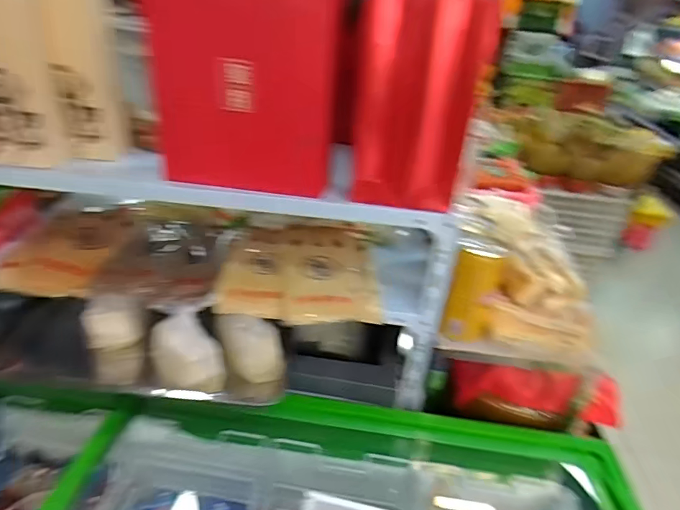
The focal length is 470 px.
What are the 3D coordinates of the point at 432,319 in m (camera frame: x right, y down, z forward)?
(0.168, 0.118, 0.860)

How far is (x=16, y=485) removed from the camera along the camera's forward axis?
0.88m

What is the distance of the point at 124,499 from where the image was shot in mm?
875

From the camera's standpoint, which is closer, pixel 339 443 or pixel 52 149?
pixel 52 149

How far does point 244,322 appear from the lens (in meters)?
0.87

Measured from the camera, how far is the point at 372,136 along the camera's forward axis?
29.66 inches

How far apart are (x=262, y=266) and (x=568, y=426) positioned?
27.96 inches

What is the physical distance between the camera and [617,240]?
2529 mm

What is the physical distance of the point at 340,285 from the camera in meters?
0.87

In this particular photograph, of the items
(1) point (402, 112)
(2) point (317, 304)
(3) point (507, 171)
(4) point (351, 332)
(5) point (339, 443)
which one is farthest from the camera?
(3) point (507, 171)

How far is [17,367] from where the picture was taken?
33.88 inches

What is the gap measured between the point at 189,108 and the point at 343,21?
28.7cm

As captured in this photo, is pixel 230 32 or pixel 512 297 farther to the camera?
pixel 512 297

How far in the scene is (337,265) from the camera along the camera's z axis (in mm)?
920

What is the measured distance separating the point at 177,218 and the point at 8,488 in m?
0.65

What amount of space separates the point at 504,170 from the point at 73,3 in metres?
1.10

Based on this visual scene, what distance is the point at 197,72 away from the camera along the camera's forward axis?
0.76 meters

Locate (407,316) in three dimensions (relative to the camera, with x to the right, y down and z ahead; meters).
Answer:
(0.123, 0.115, 0.870)

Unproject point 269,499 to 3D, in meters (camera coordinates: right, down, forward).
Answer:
(-0.138, 0.477, 0.881)

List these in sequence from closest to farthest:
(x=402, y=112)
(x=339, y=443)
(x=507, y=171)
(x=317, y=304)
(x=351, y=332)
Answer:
(x=402, y=112), (x=317, y=304), (x=339, y=443), (x=351, y=332), (x=507, y=171)

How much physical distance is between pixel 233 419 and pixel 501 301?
1.842 ft

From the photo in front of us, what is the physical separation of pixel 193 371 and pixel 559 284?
668 mm

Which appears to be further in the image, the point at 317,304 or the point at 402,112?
the point at 317,304
